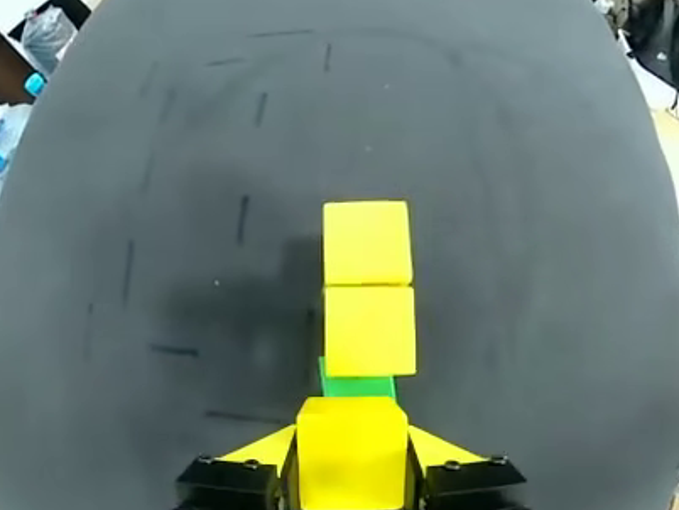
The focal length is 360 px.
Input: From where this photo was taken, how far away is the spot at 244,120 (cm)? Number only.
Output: 24.5
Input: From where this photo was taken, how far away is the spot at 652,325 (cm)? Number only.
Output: 19.8
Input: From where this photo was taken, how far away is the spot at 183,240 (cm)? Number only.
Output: 22.2
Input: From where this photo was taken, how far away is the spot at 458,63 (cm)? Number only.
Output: 25.9
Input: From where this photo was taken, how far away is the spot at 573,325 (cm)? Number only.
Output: 20.1
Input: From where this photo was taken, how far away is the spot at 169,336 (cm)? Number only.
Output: 20.5
